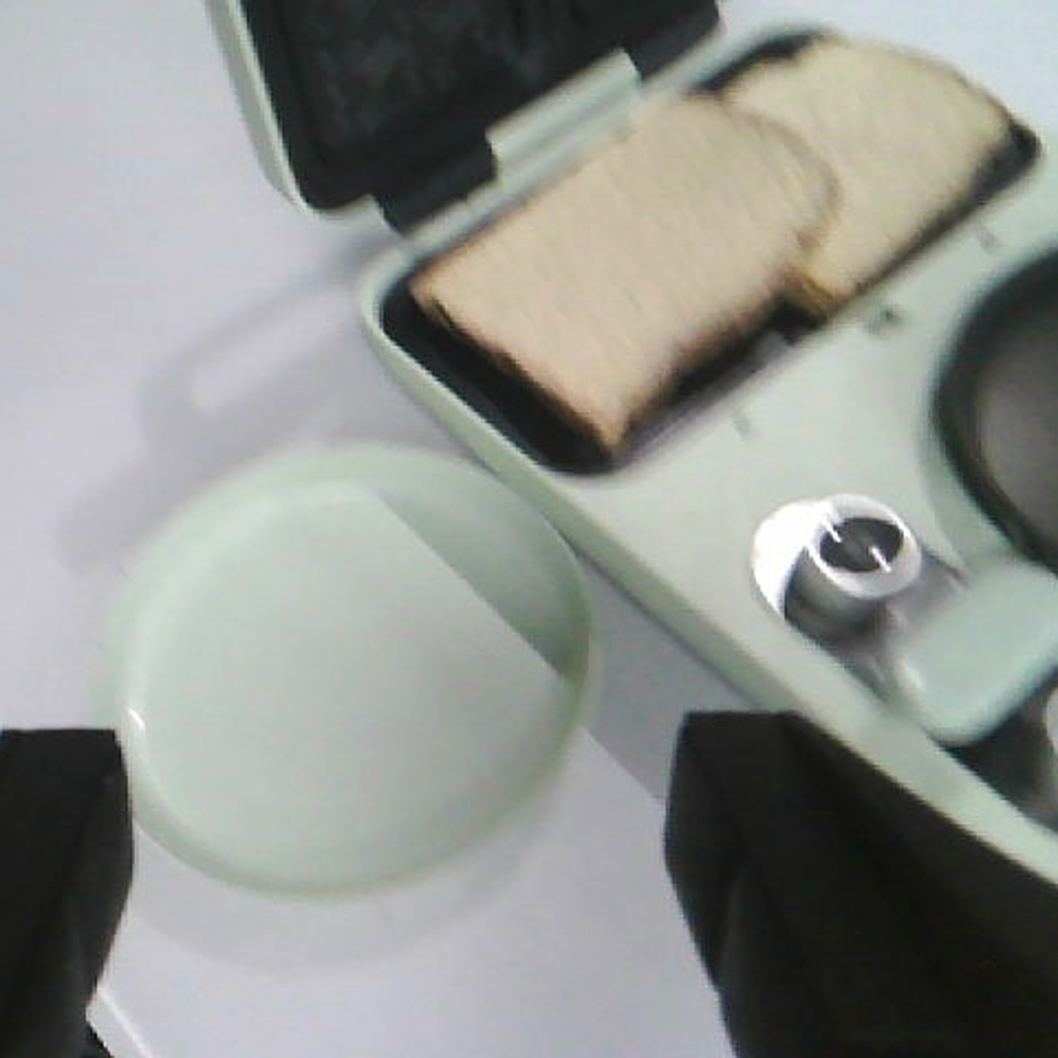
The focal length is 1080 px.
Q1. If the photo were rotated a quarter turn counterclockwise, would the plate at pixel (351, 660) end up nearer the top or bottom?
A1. Bottom.

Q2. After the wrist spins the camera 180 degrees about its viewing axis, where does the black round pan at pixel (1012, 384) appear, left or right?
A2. Left.

